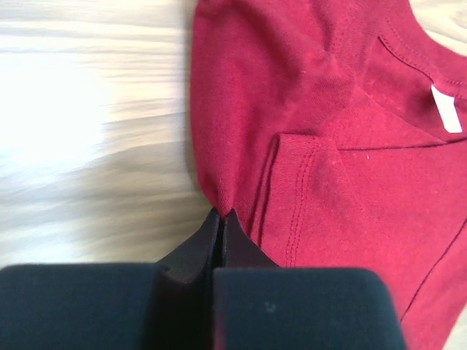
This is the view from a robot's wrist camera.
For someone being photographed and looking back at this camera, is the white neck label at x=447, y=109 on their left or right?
Left.
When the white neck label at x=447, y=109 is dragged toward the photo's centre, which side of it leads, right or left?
Left.
